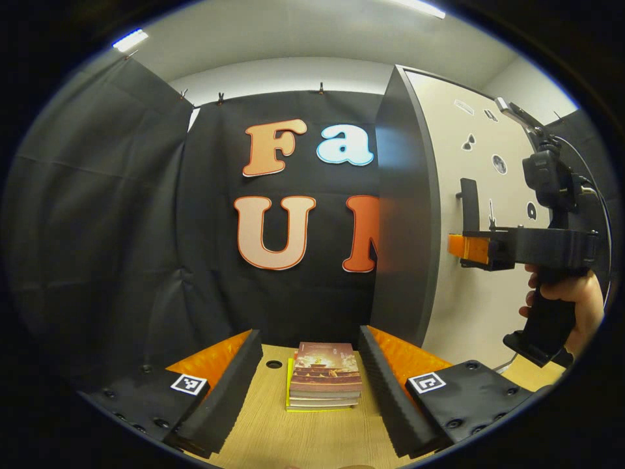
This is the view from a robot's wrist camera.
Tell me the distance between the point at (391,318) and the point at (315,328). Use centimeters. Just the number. 41.7
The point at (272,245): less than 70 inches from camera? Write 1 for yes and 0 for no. 1
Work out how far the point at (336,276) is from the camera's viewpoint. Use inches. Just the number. 29.0
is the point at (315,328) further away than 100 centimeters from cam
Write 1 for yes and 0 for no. 0
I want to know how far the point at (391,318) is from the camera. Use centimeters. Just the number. 41.6
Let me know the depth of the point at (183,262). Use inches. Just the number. 29.8
